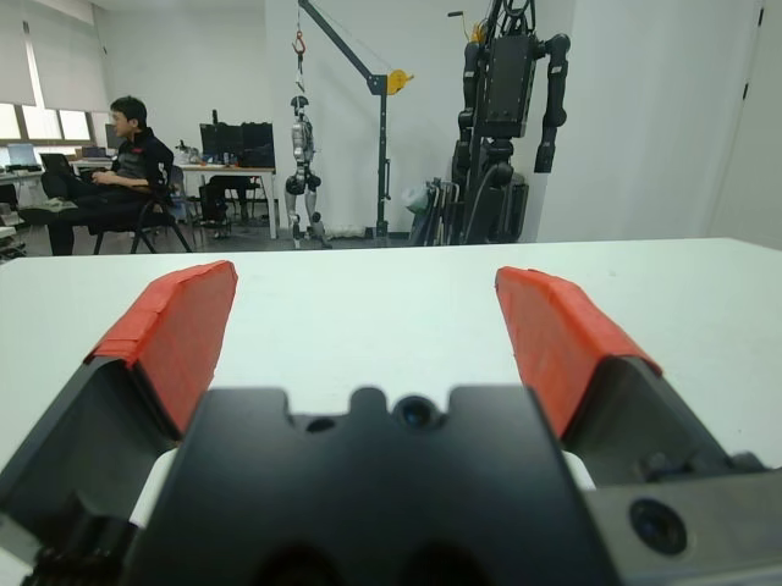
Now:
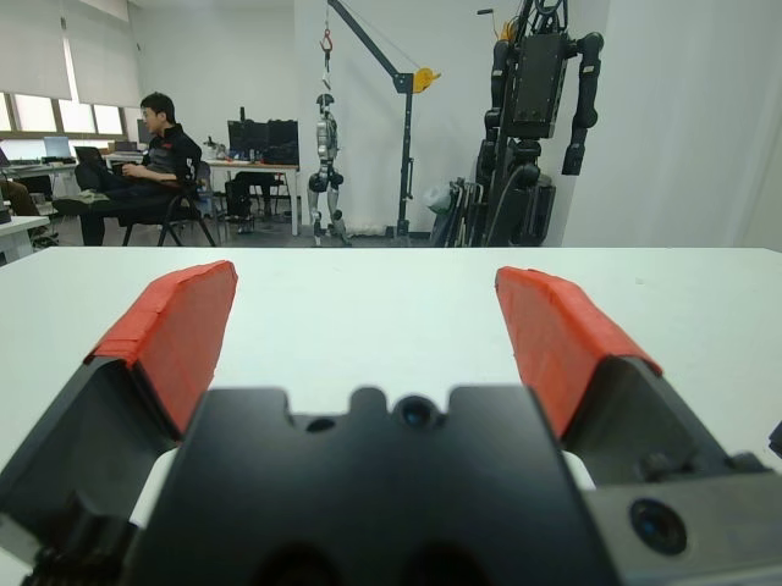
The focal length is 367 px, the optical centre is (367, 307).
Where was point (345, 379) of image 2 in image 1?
[342, 378]
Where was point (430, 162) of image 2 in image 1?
[406, 163]
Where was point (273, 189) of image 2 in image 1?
[249, 193]
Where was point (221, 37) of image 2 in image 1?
[190, 39]
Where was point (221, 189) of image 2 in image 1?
[195, 194]
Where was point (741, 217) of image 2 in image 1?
[705, 210]
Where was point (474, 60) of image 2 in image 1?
[446, 62]
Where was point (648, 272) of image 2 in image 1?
[622, 265]
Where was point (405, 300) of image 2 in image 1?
[391, 300]
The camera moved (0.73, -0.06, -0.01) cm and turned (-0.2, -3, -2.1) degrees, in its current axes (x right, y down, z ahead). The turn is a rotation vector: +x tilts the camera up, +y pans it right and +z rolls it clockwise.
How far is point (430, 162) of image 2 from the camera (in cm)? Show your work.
Match in image 1: (406, 163)
Lens distortion: small
Without the rotation = (406, 163) rotated by (0.2, 3, 2.1) degrees = (431, 162)
Disparity in x = 431 - 430 = 1 px, too small to triangulate
Estimated depth ≈ 315.8 cm
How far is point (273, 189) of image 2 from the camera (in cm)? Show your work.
Match in image 1: (249, 193)
Lens distortion: small
Without the rotation = (249, 193) rotated by (0.2, 3, 2.1) degrees = (274, 189)
Disparity in x = 274 - 273 = 1 px, too small to triangulate
Estimated depth ≈ 373.1 cm
